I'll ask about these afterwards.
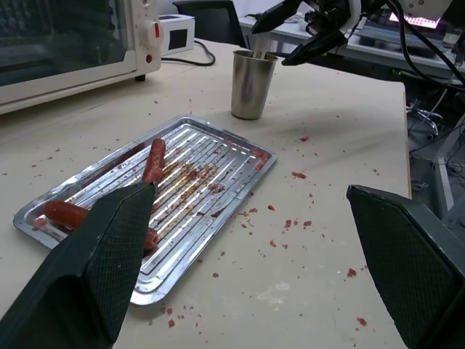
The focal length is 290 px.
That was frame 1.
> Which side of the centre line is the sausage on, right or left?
Left.
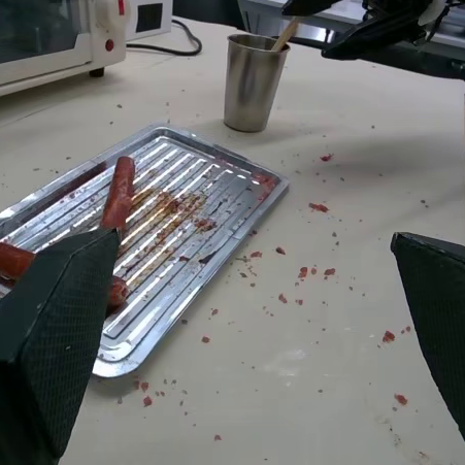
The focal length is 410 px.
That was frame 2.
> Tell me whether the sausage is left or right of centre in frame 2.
Left.
